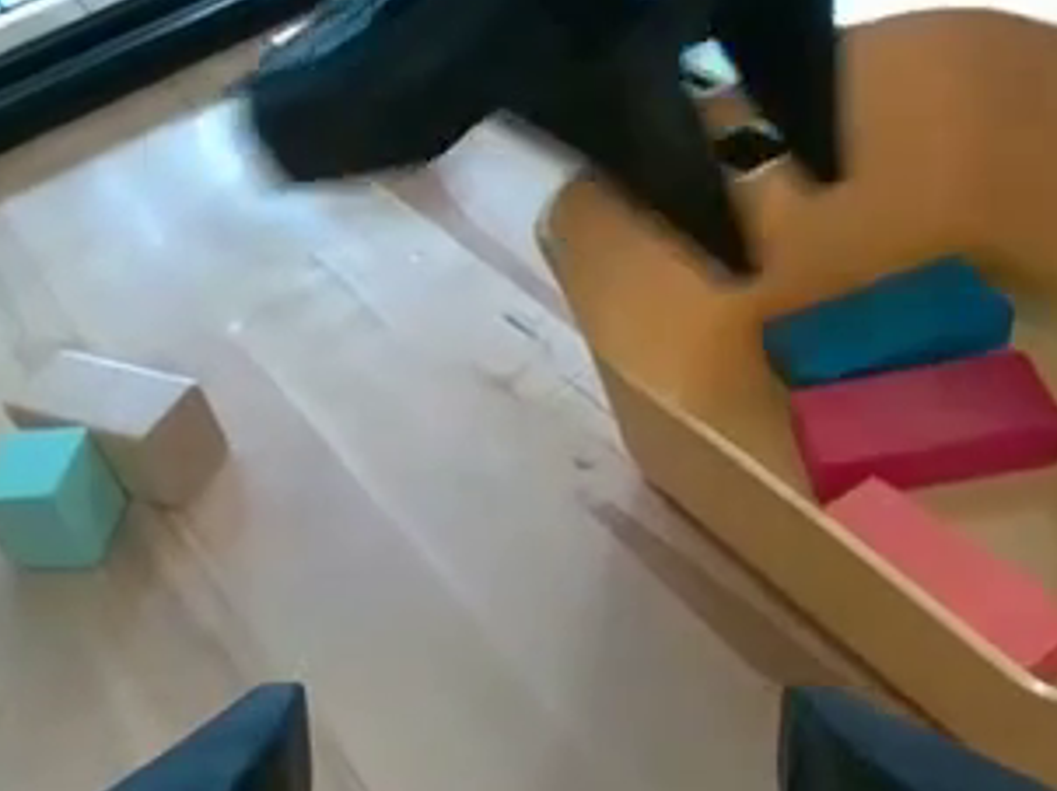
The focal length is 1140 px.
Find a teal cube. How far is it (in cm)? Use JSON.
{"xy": [43, 495], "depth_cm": 32.1}
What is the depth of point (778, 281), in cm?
32.6
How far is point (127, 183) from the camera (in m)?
0.510
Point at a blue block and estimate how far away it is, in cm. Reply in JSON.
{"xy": [929, 316], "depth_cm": 31.4}
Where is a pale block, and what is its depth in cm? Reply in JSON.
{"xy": [141, 411], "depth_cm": 33.8}
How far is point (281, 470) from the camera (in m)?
0.353
